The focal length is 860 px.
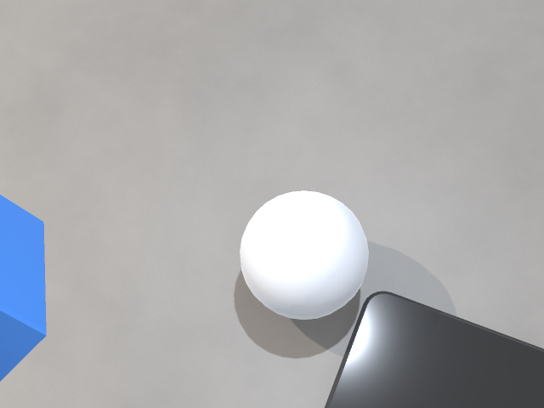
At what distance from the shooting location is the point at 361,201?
0.422 meters

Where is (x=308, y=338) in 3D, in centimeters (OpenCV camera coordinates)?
(1.7, 6.2, 39.3)

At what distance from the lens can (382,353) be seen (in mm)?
381

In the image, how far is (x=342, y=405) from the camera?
37.1 centimetres

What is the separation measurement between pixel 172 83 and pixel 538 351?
0.225m

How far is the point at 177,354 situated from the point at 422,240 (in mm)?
128

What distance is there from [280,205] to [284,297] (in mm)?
39

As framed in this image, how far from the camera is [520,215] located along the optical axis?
1.372 ft

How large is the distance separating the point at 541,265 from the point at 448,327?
2.33 inches

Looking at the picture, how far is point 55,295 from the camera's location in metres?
0.403

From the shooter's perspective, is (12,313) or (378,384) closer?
(12,313)

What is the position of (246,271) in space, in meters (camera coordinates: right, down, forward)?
(-0.011, 0.029, 0.369)

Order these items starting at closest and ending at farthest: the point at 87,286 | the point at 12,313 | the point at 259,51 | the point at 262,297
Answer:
the point at 12,313 < the point at 262,297 < the point at 87,286 < the point at 259,51

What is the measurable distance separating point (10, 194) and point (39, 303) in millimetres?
194

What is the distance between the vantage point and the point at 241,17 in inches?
18.55

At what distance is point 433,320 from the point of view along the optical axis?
1.271 ft

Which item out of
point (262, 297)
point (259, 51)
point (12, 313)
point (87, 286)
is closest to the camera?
point (12, 313)

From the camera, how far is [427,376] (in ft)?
1.235

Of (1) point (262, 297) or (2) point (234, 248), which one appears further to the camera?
(2) point (234, 248)

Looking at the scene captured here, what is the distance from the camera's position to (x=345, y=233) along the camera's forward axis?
1.178 ft

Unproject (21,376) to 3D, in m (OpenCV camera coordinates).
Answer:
(-0.113, 0.078, 0.386)

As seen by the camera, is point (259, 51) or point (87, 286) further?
point (259, 51)

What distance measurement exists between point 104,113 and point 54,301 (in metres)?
0.103
